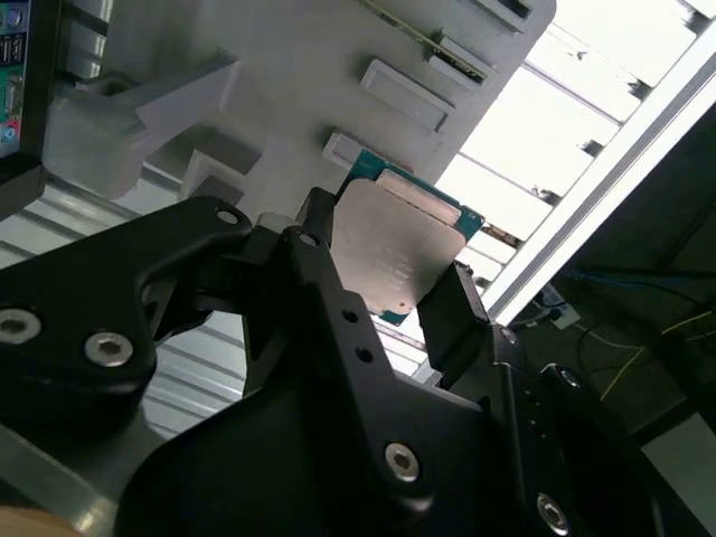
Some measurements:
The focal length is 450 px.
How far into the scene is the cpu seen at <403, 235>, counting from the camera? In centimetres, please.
14.4cm.

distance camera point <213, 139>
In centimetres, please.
28.3cm.

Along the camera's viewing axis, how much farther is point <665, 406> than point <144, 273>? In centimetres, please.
145.7cm.

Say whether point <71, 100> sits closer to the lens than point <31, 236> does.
Yep.

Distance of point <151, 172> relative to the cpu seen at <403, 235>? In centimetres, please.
23.8cm.

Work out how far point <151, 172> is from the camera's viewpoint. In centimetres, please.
31.2cm.

